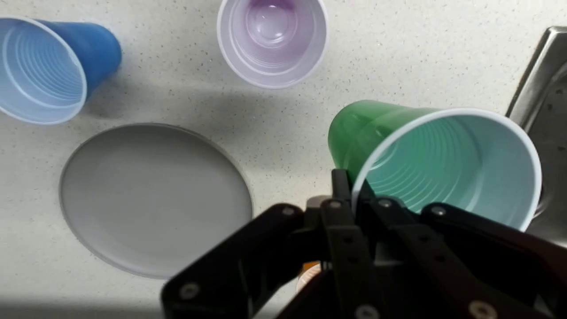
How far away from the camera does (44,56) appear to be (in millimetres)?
320

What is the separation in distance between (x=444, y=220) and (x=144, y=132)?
391 mm

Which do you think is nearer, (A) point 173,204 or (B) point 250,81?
(B) point 250,81

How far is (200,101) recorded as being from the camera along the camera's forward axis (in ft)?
1.341

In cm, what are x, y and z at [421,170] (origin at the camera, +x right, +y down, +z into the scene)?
(9.2, 0.8, 22.2)

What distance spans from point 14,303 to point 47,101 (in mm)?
460

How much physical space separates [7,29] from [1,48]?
0.018 meters

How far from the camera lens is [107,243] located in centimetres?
49.6

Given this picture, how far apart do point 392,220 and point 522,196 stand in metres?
0.090

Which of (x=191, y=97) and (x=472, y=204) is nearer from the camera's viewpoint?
(x=472, y=204)

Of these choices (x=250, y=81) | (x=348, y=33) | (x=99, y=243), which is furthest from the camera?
(x=99, y=243)

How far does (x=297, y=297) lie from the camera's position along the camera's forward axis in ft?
0.286

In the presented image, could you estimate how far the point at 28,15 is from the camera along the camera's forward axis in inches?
14.06

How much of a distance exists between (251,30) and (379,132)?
0.251 metres

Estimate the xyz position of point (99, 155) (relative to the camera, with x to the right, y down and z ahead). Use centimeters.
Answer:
(-24.7, -0.6, 43.2)

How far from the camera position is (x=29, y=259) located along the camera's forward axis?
0.516 m

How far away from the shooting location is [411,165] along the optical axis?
23.1 cm

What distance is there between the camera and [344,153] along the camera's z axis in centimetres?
18.3

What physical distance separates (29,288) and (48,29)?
0.493 metres

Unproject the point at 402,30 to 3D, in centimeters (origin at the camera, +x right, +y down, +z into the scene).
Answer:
(13.6, -15.1, 37.9)

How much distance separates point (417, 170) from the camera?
225 millimetres

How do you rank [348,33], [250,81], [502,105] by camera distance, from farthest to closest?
[502,105] → [348,33] → [250,81]
